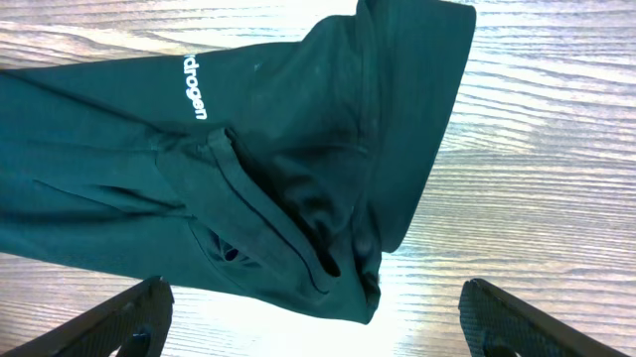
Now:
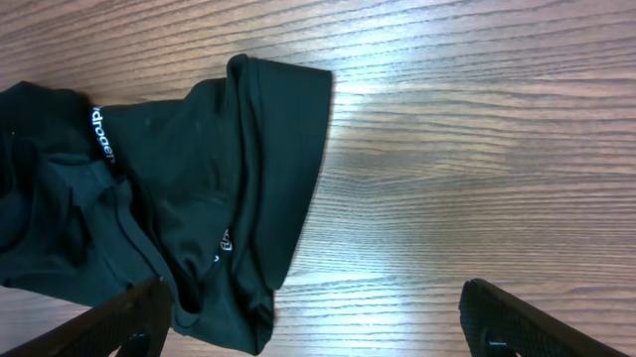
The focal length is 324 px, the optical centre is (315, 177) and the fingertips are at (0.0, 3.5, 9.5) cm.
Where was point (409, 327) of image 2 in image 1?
[413, 299]
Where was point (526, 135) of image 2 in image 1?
[553, 115]
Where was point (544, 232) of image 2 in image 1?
[554, 213]
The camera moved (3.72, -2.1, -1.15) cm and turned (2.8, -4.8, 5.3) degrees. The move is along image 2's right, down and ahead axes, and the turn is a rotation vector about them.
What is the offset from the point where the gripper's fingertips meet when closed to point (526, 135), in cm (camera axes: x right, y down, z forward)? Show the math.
Same point in image 1: (553, 115)
Lens distortion: small
Corrected for the turn = (553, 115) rotated by (-2.8, 4.8, -5.3) degrees = (588, 103)
Disparity in x = 588 − 526 = 62 px
Pixels from centre = 588 − 315 = 273 px
Depth = (focal length × move right − pixels from centre × move ahead) ÷ disparity = (324 × 3.72 − 273 × (-1.15)) ÷ 62 = (1205.28 − (-313.95)) ÷ 62 = 1519.23 ÷ 62 = 24.5 cm
Right of the camera ≈ 16.2 cm
Down from the camera ≈ -3.2 cm
Offset = (right, down, depth) − fingertips = (16.2, -3.2, 24.5) − (0.0, 3.5, 9.5) = (16.2, -6.7, 15.0) cm
Between the fingers? no
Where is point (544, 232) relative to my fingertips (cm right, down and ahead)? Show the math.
Same point in image 1: (554, 213)
Lens distortion: small
Corrected for the turn = (554, 213) rotated by (-2.8, 4.8, -5.3) degrees = (604, 207)
Disparity in x = 604 − 544 = 60 px
Pixels from centre = 604 − 315 = 289 px
Depth = (focal length × move right − pixels from centre × move ahead) ÷ disparity = (324 × 3.72 − 289 × (-1.15)) ÷ 60 = (1205.28 − (-332.35)) ÷ 60 = 1537.63 ÷ 60 = 25.6 cm
Right of the camera ≈ 18.3 cm
Down from the camera ≈ 4.5 cm
Offset = (right, down, depth) − fingertips = (18.3, 4.5, 25.6) − (0.0, 3.5, 9.5) = (18.3, 1.0, 16.1) cm
Between the fingers? no
